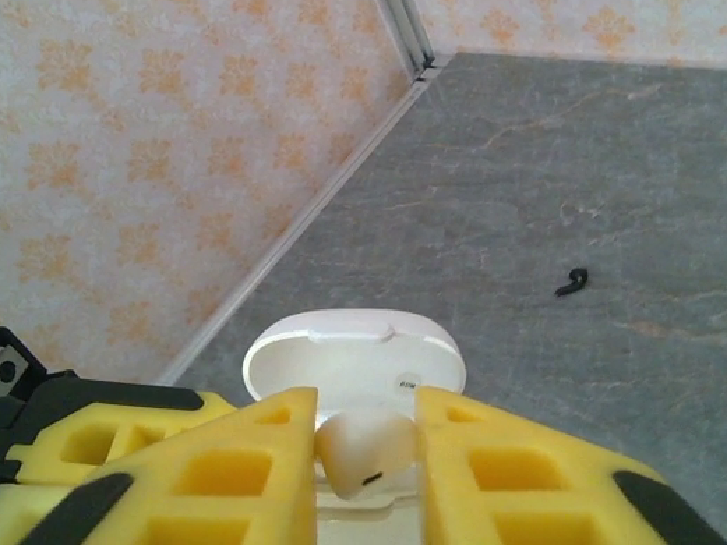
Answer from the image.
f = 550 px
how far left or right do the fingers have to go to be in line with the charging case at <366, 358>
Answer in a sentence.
To be in line with the charging case, the fingertips should slide 0.001 m to the left.

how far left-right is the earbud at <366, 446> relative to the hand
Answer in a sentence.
For the fingers to line up with the earbud at <366, 446>, the hand should shift 0.001 m to the left.

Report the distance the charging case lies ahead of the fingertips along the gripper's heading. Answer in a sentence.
The forward offset of the charging case from the gripper's fingertips along the approach axis is 0.020 m.

